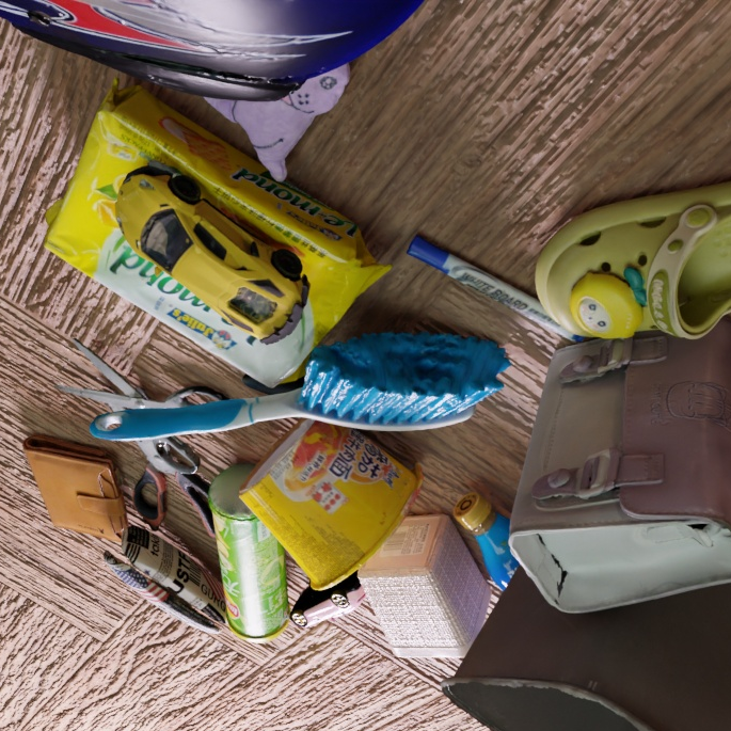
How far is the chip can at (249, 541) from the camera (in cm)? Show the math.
Edge pixels: (236, 463), (264, 642)
Real size across the view ≈ 18.6 cm
Size in the image = √((264 - 236)² + (642 - 463)²) = 181 px
Focal length ≈ 980 px
Distance = focal length · real size / size in the image = 980 · 18.6 / 181 = 100.7 cm
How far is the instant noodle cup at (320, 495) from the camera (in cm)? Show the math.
Edge pixels: (308, 579), (419, 468)
Real size across the view ≈ 13.8 cm
Size in the image = √((419 - 308)² + (579 - 468)²) = 157 px
Distance = focal length · real size / size in the image = 980 · 13.8 / 157 = 86.1 cm
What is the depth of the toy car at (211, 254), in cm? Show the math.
Edge pixels: (118, 184), (301, 319)
Real size across the view ≈ 15.9 cm
Size in the image = √((301 - 118)² + (319 - 184)²) = 227 px
Distance = focal length · real size / size in the image = 980 · 15.9 / 227 = 68.6 cm
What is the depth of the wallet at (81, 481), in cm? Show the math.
Edge pixels: (25, 438), (119, 540)
Real size across the view ≈ 15.1 cm
Size in the image = √((119 - 25)² + (540 - 438)²) = 139 px
Distance = focal length · real size / size in the image = 980 · 15.1 / 139 = 106.5 cm
